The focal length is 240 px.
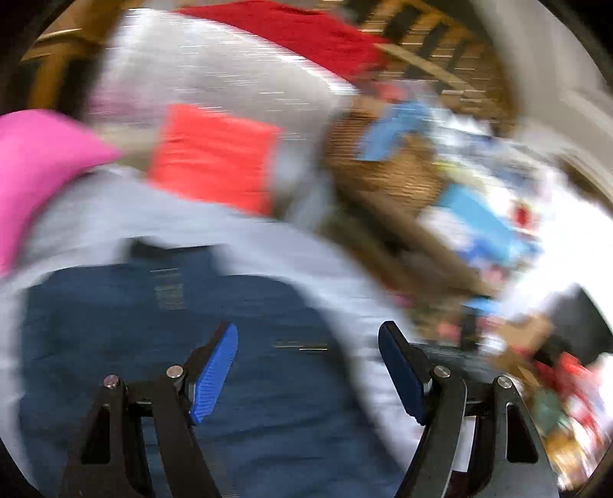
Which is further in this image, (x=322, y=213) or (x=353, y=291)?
(x=322, y=213)

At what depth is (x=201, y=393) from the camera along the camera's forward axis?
0.223ft

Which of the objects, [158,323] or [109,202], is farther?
[109,202]

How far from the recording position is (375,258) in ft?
3.23

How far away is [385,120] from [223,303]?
0.66m

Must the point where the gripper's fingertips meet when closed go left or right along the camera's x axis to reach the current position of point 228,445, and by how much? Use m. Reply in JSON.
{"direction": "left", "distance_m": 0.087}

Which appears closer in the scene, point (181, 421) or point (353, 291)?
point (181, 421)

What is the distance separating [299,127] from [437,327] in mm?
922

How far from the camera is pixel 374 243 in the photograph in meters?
1.03

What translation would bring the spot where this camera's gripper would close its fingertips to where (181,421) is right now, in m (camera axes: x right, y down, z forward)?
(-0.036, 0.011, -0.081)

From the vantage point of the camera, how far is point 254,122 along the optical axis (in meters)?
0.79

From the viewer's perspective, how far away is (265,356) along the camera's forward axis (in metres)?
0.33

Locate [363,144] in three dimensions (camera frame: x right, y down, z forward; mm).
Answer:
(169, -348, 615)

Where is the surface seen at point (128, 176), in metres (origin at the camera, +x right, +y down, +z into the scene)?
(-0.468, -0.229, 0.458)

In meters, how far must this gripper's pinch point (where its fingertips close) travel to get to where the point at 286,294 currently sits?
0.32

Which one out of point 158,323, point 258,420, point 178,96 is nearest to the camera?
point 258,420

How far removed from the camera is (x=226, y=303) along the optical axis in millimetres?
364

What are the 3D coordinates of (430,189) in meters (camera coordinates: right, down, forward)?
(0.429, -0.255, 0.700)

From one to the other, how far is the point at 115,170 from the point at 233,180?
39.8 cm

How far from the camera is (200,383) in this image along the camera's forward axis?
2.70 inches

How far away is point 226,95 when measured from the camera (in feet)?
2.22

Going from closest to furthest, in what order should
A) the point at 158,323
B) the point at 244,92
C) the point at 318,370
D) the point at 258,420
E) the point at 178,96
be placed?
the point at 258,420, the point at 158,323, the point at 318,370, the point at 178,96, the point at 244,92

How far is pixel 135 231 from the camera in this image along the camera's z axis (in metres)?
0.41

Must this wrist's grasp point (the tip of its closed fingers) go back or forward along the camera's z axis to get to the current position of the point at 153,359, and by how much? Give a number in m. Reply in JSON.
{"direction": "forward", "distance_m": 0.104}

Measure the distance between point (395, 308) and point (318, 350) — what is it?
16.72 inches

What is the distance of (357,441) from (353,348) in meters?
0.22

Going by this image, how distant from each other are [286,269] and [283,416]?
14.51 inches
